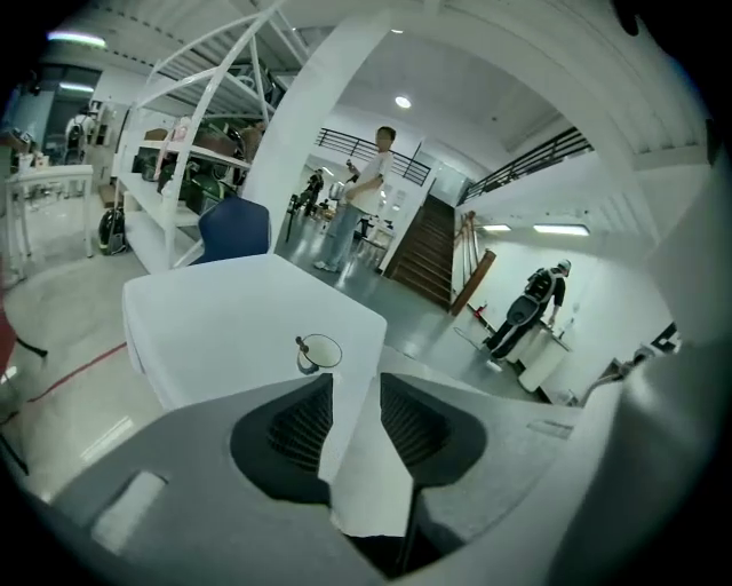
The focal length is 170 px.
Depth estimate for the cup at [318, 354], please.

0.30 metres

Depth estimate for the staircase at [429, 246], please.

3.50 metres

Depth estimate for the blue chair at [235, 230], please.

0.81 metres

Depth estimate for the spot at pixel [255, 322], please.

0.39 metres

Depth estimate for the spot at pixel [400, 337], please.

1.49 metres

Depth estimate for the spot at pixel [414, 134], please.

4.37 metres

